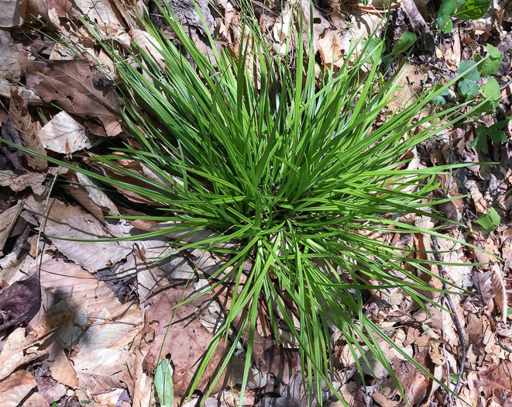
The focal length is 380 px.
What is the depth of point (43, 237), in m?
0.302
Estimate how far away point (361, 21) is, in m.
0.473
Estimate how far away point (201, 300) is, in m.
0.325
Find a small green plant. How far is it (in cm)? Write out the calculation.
Location: (473, 80)
Edges: (470, 115), (495, 48)
Size in pixels = sqrt((495 - 470)^2 + (115 - 48)^2) = 72 px
Physical size: about 8.8 cm
Depth = focal length * physical size / size in pixels = 380 * 8.8 / 72 = 46.4 cm
